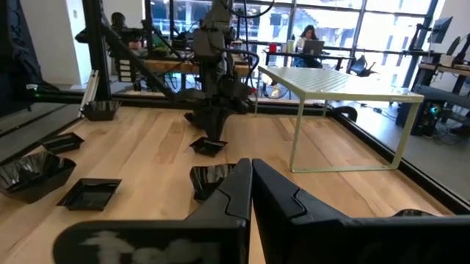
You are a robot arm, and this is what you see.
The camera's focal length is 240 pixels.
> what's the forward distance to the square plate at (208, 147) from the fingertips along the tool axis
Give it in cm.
36.2 cm forward.
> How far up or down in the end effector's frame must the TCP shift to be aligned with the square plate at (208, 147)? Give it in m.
Move the gripper 0.155 m down.
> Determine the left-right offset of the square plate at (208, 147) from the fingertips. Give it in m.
It comes to 0.065 m to the left.
